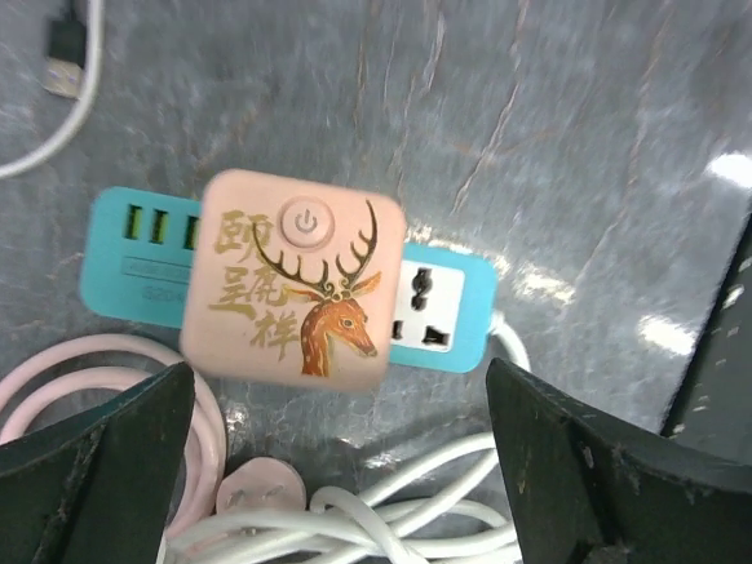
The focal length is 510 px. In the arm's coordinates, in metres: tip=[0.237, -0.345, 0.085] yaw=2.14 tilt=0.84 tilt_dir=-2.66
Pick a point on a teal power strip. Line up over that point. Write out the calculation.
Teal power strip: pixel (141, 231)
Where the gripper would land: (340, 374)
Error right in the picture ≈ -0.070 m
Error up in the picture ≈ 0.047 m
Picture right, in the arm's axes = (cos(yaw), sin(yaw)) = (cos(2.14), sin(2.14)) = (-0.539, 0.842)
Picture up, in the arm's axes = (-sin(yaw), cos(yaw)) = (-0.842, -0.539)
Move = error right * picture right + error up * picture up = -0.070 * (-0.539, 0.842) + 0.047 * (-0.842, -0.539) = (-0.002, -0.084) m
Target = tip + move = (0.237, -0.345) + (-0.002, -0.084) = (0.235, -0.429) m
Length of the move = sqrt((-0.002)^2 + (-0.084)^2) = 0.084 m
Lined up to begin with (within 0.02 m)? 0.084 >= 0.02, so no
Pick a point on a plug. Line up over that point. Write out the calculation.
Plug: pixel (67, 31)
Where the gripper would land: (340, 374)
Error right in the picture ≈ -0.104 m
Error up in the picture ≈ 0.129 m
Picture right, in the arm's axes = (cos(yaw), sin(yaw)) = (cos(2.14), sin(2.14)) = (-0.539, 0.842)
Picture up, in the arm's axes = (-sin(yaw), cos(yaw)) = (-0.842, -0.539)
Move = error right * picture right + error up * picture up = -0.104 * (-0.539, 0.842) + 0.129 * (-0.842, -0.539) = (-0.053, -0.157) m
Target = tip + move = (0.237, -0.345) + (-0.053, -0.157) = (0.184, -0.502) m
Length of the move = sqrt((-0.053)^2 + (-0.157)^2) = 0.166 m
Lined up to begin with (within 0.02 m)? 0.166 >= 0.02, so no
